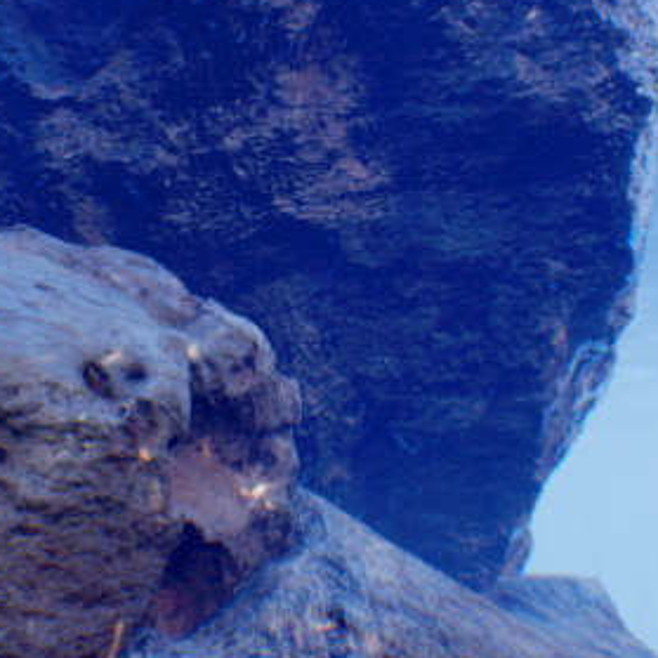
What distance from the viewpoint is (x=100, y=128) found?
4673 millimetres

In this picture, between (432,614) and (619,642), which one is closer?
(432,614)

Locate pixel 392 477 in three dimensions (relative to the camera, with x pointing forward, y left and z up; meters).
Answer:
(6.77, -0.53, -1.19)

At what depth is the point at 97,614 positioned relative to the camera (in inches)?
117

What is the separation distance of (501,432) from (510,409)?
0.24m

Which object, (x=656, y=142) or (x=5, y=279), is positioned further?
(x=656, y=142)

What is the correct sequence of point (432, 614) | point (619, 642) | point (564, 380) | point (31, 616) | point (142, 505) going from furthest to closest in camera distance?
point (564, 380) → point (619, 642) → point (432, 614) → point (142, 505) → point (31, 616)

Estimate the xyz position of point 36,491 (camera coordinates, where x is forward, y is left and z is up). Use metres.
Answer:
(2.75, 1.02, -0.54)

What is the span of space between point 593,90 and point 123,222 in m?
3.34

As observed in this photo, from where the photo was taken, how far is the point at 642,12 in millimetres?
5343

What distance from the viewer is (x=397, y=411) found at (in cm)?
615

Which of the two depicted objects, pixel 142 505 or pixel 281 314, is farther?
pixel 281 314

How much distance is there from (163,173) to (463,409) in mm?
2972

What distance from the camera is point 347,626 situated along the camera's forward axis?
12.0 feet

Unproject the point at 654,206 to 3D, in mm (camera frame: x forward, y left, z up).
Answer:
(20475, -8837, 3451)

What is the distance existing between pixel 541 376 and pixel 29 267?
155 inches

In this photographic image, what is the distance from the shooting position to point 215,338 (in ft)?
13.7

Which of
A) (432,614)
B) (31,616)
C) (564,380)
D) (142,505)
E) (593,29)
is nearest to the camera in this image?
(31,616)

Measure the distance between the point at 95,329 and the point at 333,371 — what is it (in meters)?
2.81

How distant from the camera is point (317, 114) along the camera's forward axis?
203 inches

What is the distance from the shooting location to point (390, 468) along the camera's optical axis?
6722 millimetres

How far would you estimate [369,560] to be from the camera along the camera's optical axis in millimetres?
4640

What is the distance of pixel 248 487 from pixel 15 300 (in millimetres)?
1801
